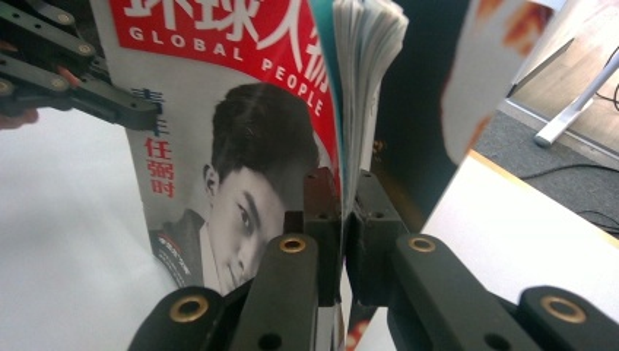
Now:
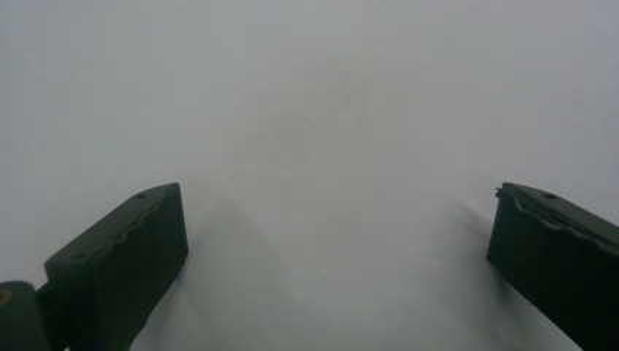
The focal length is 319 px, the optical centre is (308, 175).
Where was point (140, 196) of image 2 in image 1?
on the gripper
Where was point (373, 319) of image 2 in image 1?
out of view
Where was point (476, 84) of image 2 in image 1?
out of view
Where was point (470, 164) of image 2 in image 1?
out of view
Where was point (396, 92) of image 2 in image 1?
out of view
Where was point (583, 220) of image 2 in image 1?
on the gripper
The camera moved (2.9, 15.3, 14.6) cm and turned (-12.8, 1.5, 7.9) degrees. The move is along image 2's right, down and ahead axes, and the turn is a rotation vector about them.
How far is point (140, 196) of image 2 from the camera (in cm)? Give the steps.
Match in image 1: it moves with the camera, so can't triangulate
Estimated depth ≈ 7.8 cm
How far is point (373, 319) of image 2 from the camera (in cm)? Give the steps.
Match in image 1: out of view, so can't triangulate
Estimated depth ≈ 8.6 cm
